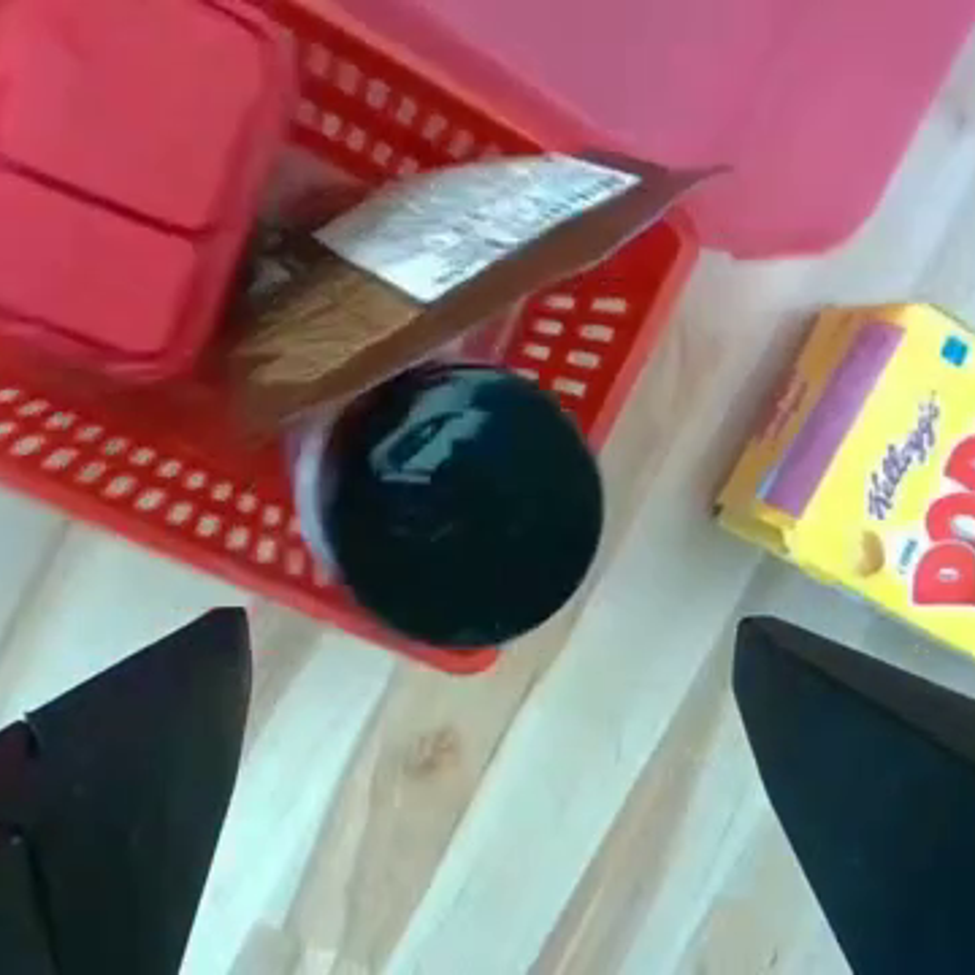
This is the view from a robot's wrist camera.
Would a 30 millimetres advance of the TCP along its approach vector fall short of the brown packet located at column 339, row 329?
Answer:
Yes.
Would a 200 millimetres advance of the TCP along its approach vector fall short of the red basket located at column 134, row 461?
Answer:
No.
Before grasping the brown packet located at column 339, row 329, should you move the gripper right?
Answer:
No.
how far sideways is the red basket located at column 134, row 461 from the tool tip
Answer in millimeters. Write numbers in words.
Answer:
Left: seventy-six millimetres.
